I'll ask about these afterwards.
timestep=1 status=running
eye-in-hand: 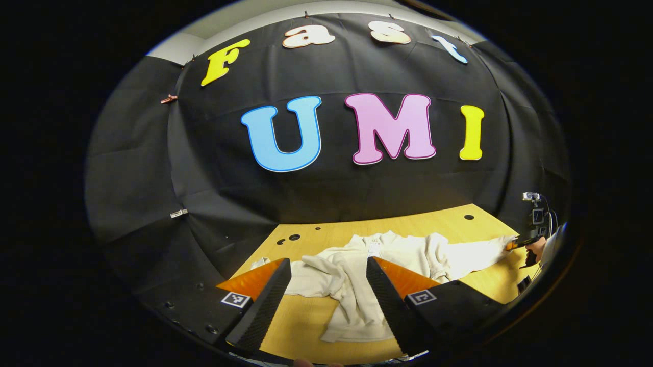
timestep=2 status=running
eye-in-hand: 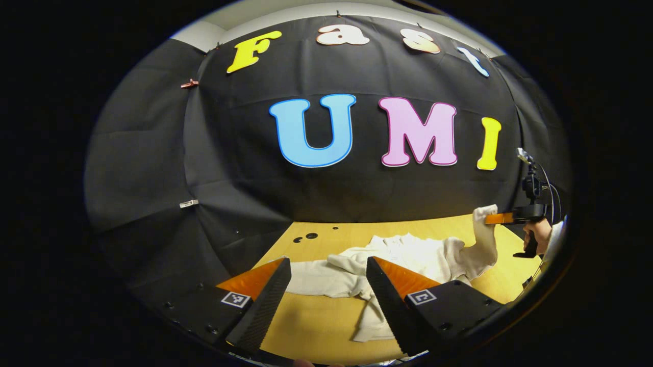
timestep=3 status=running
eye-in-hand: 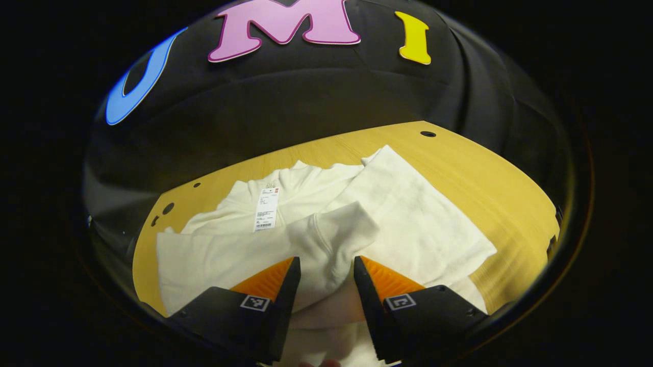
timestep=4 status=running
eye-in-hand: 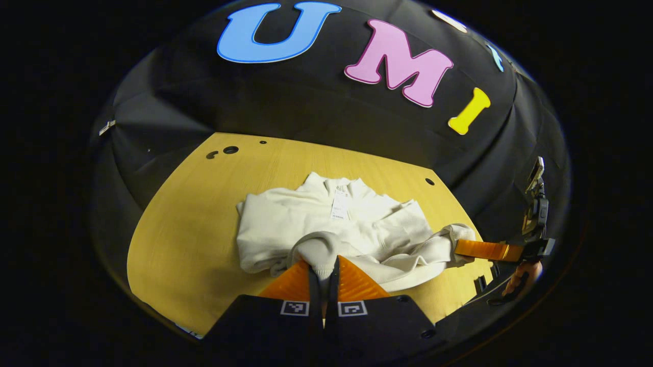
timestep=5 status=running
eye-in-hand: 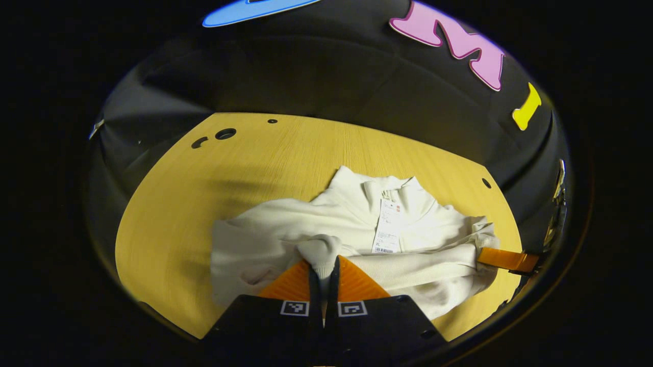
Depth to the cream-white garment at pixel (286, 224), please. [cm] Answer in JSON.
{"result_cm": 17.6}
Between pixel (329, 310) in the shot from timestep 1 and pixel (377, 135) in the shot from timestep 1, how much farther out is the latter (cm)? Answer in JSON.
{"result_cm": 27.0}
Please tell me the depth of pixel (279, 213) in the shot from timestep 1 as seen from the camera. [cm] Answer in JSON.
{"result_cm": 77.4}
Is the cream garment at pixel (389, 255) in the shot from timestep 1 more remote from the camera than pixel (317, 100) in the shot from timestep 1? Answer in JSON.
{"result": false}
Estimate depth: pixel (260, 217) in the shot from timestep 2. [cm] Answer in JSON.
{"result_cm": 75.9}
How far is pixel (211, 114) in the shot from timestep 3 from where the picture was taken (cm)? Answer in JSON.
{"result_cm": 27.9}
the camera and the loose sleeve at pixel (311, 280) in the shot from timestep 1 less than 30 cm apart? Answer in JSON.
{"result": false}
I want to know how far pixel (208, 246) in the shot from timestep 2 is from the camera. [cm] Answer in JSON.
{"result_cm": 60.1}
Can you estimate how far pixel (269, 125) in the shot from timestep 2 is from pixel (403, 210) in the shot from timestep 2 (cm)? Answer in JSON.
{"result_cm": 71.6}
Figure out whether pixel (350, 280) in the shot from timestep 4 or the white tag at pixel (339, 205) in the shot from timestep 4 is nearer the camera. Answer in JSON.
{"result": "pixel (350, 280) in the shot from timestep 4"}
